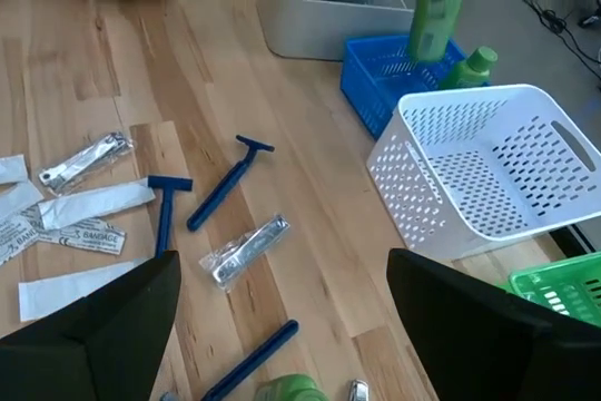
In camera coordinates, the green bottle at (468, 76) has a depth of 38 cm.
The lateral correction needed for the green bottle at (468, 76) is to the right.
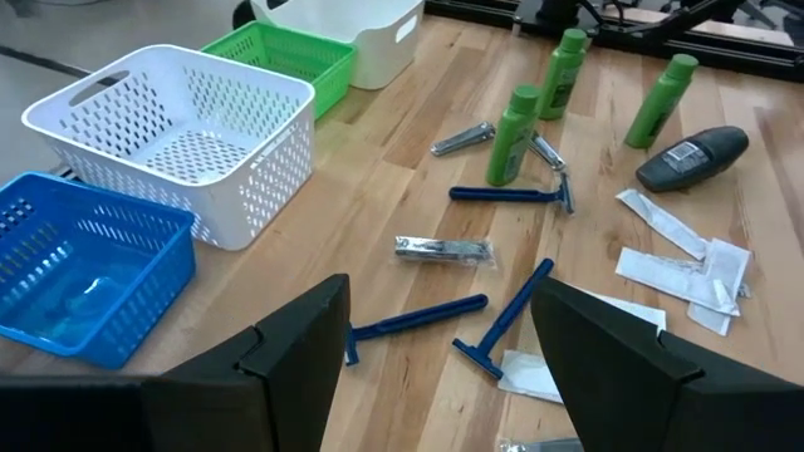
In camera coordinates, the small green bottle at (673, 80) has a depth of 40 cm.
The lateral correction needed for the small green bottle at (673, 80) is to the right.
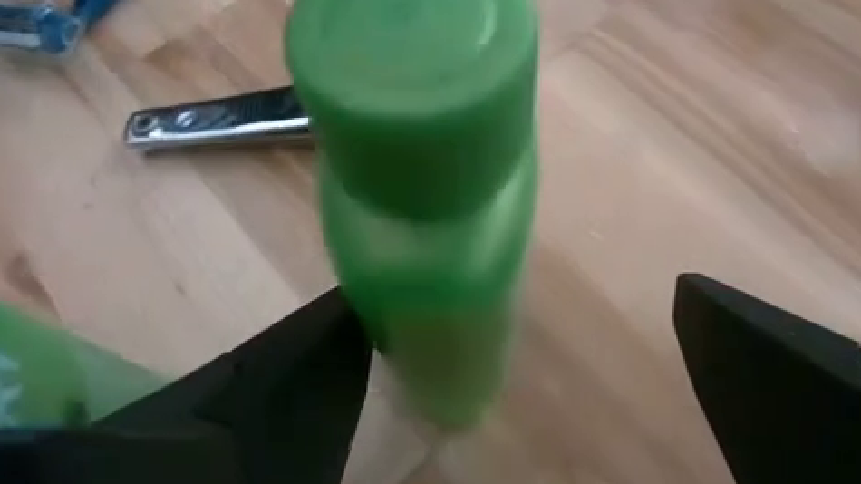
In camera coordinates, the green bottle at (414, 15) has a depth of 5 cm.
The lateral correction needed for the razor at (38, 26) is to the left.
